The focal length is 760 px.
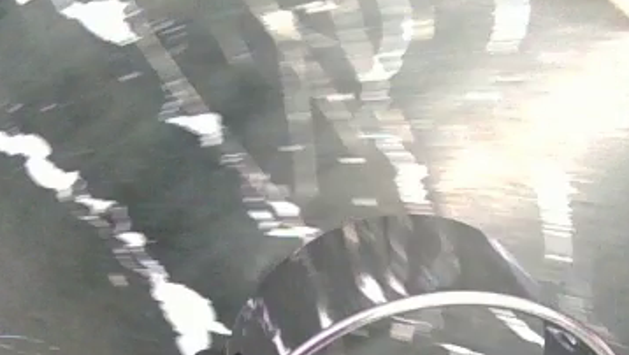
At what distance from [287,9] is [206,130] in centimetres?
3.5

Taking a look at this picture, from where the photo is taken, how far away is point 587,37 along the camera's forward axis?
0.195 m

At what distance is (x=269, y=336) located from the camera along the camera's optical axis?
135 mm

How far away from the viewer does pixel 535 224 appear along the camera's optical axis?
20.4 centimetres

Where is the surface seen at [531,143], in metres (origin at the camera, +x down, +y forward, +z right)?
(-0.008, 0.200, 0.054)

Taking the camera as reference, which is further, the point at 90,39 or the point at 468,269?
the point at 90,39

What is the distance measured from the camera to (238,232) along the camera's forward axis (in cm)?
19.9

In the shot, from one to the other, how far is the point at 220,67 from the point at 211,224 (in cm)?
4.0

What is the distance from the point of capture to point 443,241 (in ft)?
0.452

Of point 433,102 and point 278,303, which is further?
point 433,102

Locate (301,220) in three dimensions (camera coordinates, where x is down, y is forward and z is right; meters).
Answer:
(0.012, 0.200, -0.004)

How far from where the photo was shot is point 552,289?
0.208 meters

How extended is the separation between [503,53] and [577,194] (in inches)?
1.64

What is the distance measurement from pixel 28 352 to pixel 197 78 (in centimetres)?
8.9

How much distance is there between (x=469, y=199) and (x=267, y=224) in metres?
0.053

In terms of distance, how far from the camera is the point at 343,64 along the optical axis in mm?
192

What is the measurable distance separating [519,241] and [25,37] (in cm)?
13.6

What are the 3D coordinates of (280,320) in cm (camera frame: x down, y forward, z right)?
(2.6, 13.6, -0.6)

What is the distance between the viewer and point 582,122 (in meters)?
0.199

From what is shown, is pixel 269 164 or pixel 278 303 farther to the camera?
pixel 269 164

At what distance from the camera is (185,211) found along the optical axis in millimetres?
197
